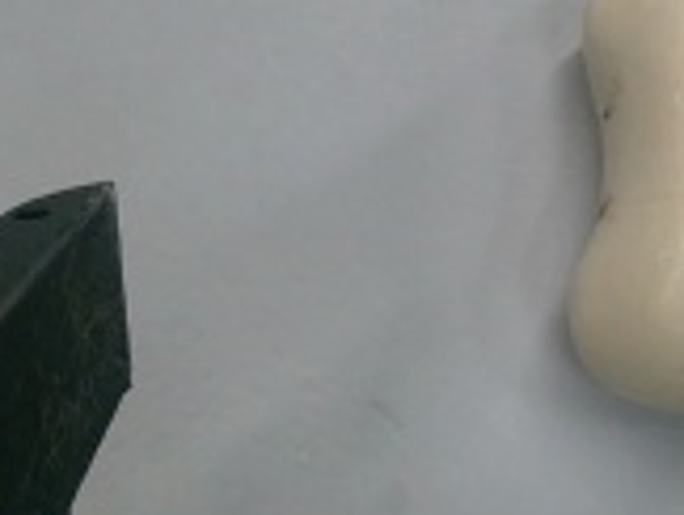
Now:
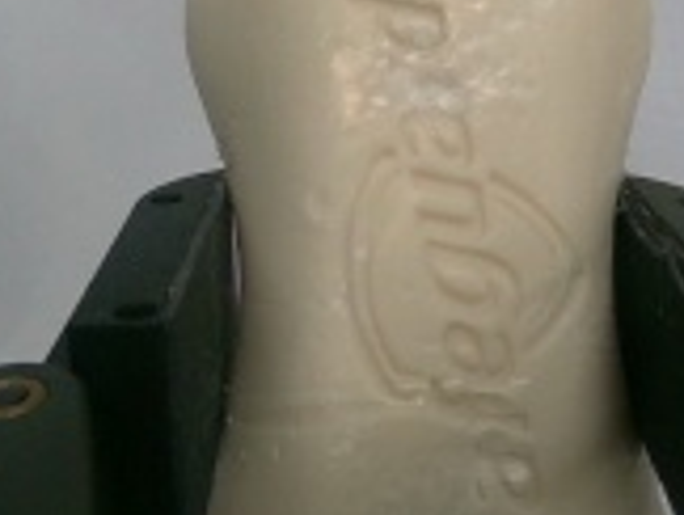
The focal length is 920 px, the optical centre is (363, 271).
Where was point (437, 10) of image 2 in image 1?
moved
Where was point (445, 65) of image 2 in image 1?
moved
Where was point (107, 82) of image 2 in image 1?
out of view
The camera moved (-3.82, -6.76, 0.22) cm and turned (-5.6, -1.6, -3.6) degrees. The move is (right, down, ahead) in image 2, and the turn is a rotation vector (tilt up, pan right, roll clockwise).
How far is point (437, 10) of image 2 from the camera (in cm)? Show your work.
Match in image 1: it moved, so can't triangulate
Estimated depth ≈ 8.0 cm
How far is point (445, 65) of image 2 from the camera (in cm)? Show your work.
Match in image 1: it moved, so can't triangulate
Estimated depth ≈ 8.0 cm
